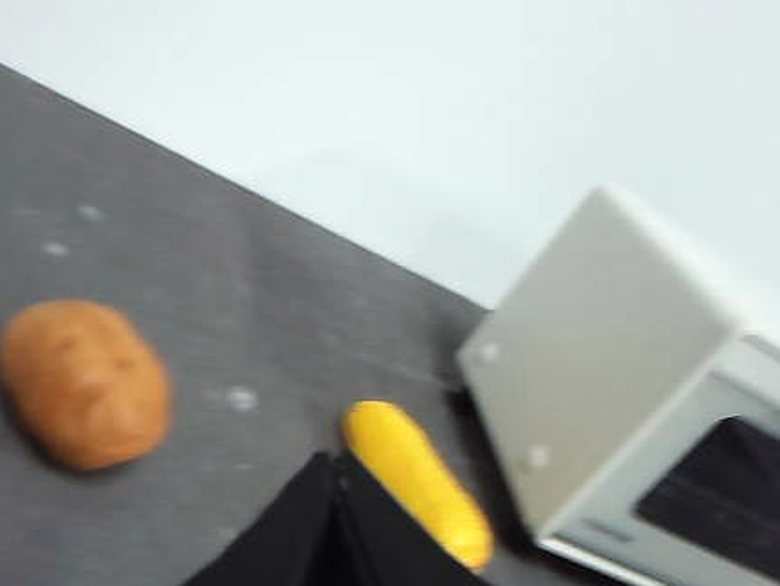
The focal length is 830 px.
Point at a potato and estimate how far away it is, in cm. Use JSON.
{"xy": [85, 381], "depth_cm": 35.2}
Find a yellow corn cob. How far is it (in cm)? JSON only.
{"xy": [381, 433], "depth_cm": 49.6}
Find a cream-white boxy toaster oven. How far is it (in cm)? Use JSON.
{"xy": [687, 455], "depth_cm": 48.1}
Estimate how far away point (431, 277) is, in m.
0.881
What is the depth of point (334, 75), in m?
0.750
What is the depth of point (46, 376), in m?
0.356
